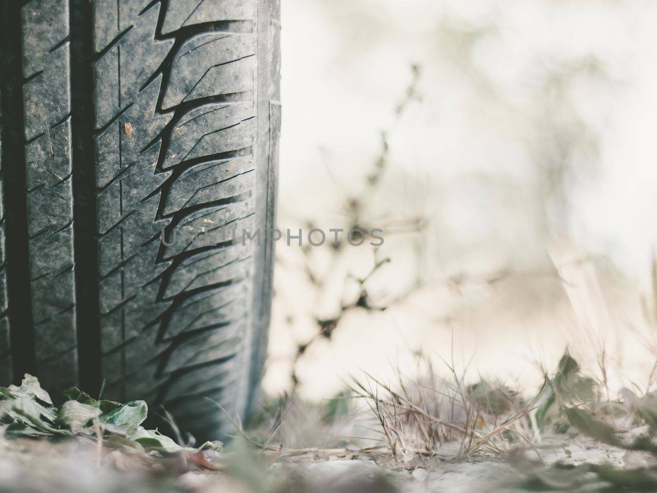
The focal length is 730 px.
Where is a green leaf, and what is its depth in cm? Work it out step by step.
Pixel: (594, 427)
Edges: (566, 410), (627, 447)
Size in pixels = √((627 - 566)² + (447 - 410)²) = 71 px
True size ≈ 3.1 cm
Distance = focal length · true size / size in pixels = 730 · 3.1 / 71 = 31.9 cm
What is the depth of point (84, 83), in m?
0.337
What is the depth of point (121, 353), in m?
0.382
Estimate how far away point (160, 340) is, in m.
0.385
